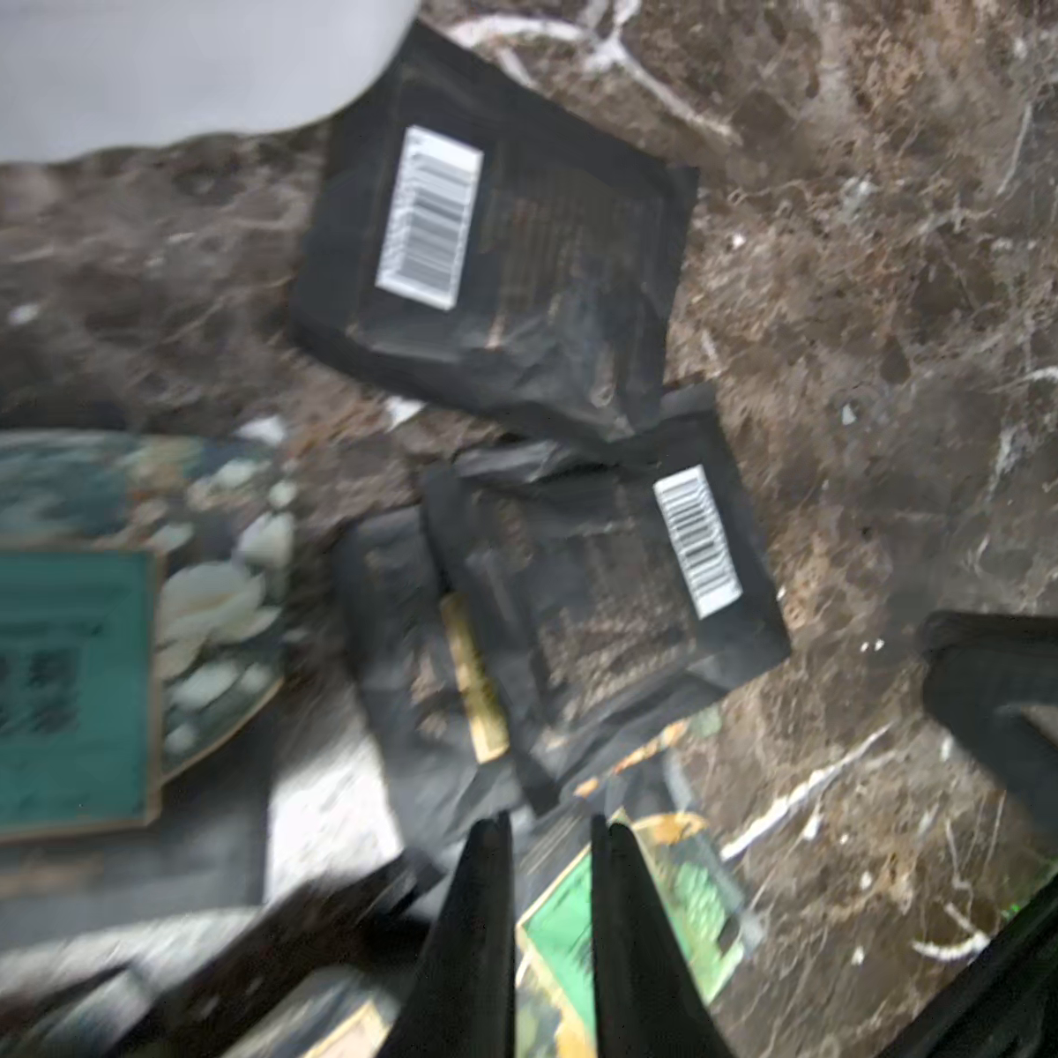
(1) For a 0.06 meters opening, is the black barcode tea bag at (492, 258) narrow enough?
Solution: No.
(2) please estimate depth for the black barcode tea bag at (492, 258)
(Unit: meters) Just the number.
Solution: 0.137
